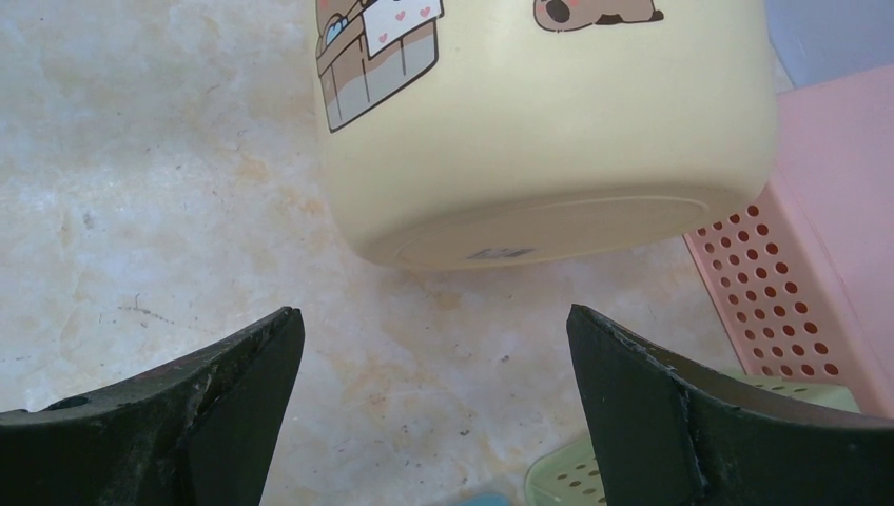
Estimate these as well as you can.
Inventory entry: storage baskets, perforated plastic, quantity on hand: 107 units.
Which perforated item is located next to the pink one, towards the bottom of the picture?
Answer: A light green perforated item
From where this photo was taken, how far away is the pink perforated basket @ (812,274) (millimetres)? A rough figure will do. Leave out the unit.
Answer: 302
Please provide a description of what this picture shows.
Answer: Two black gripper fingers extend towards a cream-coloured object with cartoon illustrations, above a mottled pale surface with pink and green perforated items on the right.
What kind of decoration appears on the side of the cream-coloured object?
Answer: Cartoon illustrations with dark outlines
Check: the pink perforated basket @ (812,274) lies to the left of the end effector?
Answer: No.
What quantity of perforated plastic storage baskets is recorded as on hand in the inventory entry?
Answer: The inventory entry records 107 units on hand.
